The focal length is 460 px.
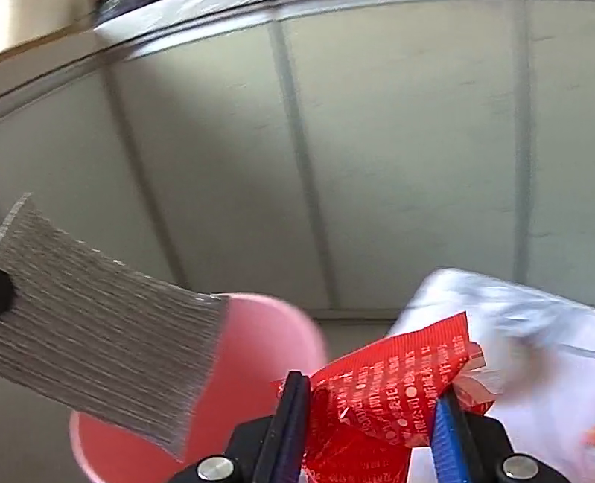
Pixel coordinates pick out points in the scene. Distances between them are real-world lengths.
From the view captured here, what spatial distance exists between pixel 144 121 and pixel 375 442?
0.886 m

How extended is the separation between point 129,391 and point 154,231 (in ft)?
2.815

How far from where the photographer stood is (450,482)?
0.077 meters

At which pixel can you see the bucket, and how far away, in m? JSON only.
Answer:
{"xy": [261, 340], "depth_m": 0.428}

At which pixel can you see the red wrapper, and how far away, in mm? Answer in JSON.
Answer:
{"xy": [372, 445], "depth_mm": 118}

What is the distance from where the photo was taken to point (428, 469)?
0.799 feet

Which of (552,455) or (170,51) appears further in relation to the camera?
(170,51)

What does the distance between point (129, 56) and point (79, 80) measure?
110 mm

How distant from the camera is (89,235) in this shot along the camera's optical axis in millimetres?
815

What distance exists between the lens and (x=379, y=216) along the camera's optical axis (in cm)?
85.2

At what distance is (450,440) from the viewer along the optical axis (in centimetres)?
8.4

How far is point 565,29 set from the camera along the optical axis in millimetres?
566

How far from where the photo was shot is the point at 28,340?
17.0 cm

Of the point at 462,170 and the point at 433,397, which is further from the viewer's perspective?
the point at 462,170

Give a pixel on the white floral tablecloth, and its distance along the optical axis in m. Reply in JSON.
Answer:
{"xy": [587, 368], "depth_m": 0.264}

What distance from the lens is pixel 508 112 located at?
0.672m

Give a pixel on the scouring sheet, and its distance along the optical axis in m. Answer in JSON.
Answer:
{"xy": [96, 340], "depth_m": 0.187}

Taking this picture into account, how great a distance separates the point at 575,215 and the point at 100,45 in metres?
0.969

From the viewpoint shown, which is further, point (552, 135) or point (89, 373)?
point (552, 135)

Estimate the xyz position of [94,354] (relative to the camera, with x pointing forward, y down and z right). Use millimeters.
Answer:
(184, 48, -91)

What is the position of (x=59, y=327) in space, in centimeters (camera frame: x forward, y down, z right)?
(18.0, 3.5, -10.6)
